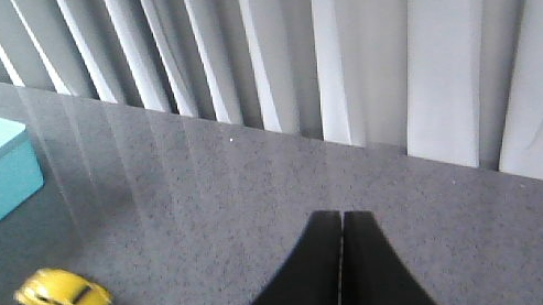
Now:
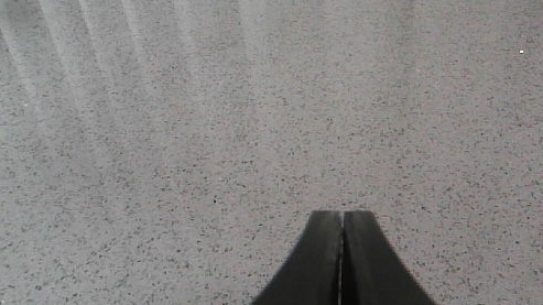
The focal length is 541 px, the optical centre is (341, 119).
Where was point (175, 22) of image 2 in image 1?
[269, 226]
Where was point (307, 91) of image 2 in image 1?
out of view
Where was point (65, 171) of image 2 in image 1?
out of view
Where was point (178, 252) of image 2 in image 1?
out of view
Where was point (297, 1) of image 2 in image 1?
[381, 208]
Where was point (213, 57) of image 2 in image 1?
hidden
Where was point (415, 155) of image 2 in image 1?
out of view
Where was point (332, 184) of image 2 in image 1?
out of view
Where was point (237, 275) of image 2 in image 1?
out of view
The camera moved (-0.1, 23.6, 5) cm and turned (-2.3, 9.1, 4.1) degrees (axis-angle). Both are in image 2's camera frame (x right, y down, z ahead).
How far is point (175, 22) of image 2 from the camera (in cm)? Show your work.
Same point in image 1: (269, 226)
Lens distortion: small
Without the rotation = (269, 226) rotated by (2.3, -9.1, -4.1) degrees = (187, 215)
Parallax in y = 215 − 22 = 193 px
Pixels from centre = 215 − 119 = 96 px
Depth = (focal length × move down − pixels from centre × move ahead) ÷ parallax = (541 × 23.6 − 96 × 5) ÷ 193 = (12767.6 − 480) ÷ 193 = 12287.6 ÷ 193 = 63.7 cm
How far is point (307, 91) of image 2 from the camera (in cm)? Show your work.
Same point in image 1: out of view, so can't triangulate
Estimated depth ≈ 52.3 cm
